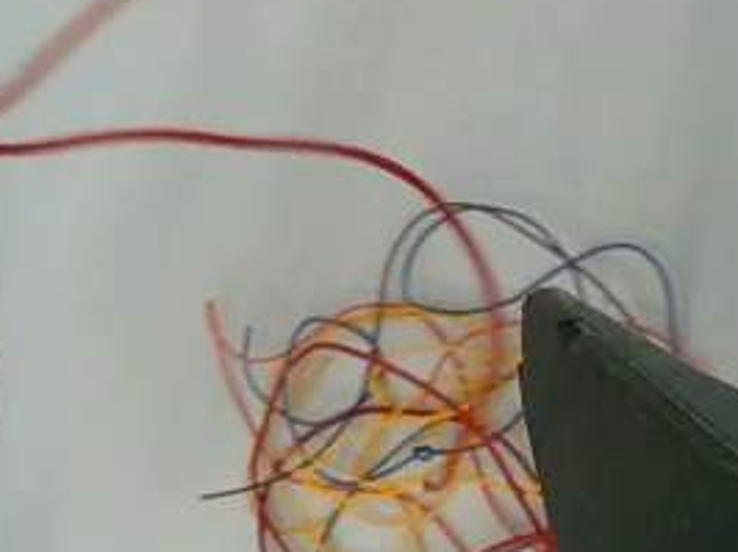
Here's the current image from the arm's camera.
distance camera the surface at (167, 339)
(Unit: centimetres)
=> Approx. 57.4 cm.
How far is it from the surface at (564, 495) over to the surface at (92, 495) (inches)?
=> Approx. 19.3 in.
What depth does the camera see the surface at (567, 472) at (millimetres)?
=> Approx. 134 mm.
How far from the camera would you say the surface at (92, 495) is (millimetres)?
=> Approx. 585 mm.
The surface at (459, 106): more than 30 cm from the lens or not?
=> Yes.
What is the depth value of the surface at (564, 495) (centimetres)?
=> Approx. 13.4 cm.
